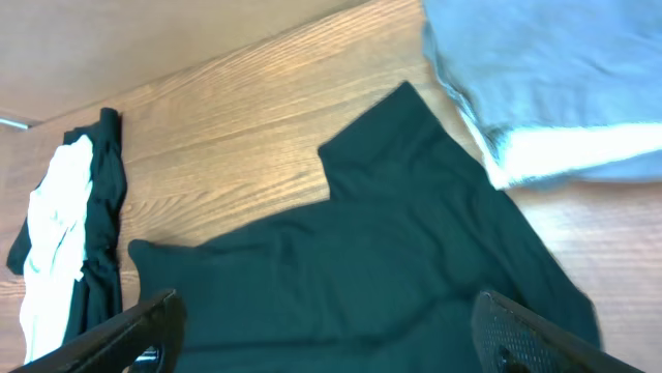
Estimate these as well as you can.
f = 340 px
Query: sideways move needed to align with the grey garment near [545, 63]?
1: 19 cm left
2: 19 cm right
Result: 2
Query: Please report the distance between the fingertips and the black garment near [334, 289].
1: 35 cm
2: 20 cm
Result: 1
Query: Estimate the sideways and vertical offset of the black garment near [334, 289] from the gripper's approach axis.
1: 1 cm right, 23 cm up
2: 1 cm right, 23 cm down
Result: 2
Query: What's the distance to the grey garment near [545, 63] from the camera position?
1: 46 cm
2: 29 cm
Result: 2
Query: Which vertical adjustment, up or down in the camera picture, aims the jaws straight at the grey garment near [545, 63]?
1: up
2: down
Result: 1
